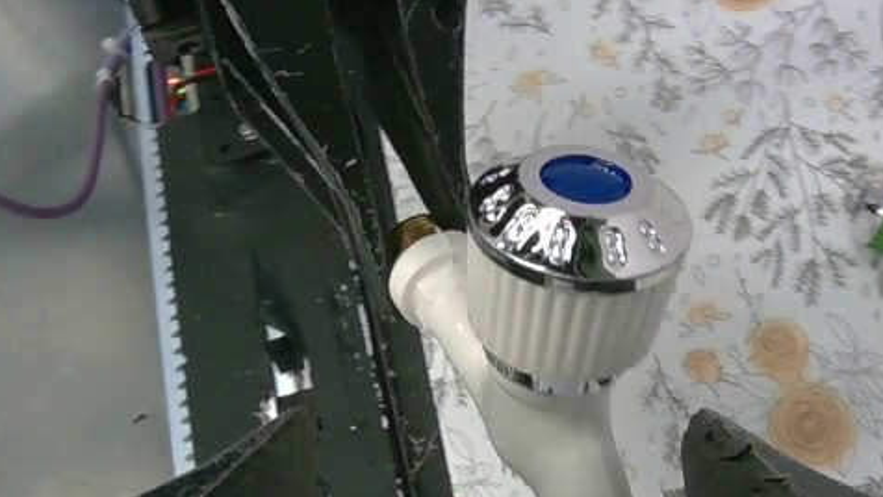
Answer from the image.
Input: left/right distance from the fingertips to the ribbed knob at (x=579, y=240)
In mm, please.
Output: Right by 13mm.
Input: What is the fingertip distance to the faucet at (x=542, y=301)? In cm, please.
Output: 4.4cm.
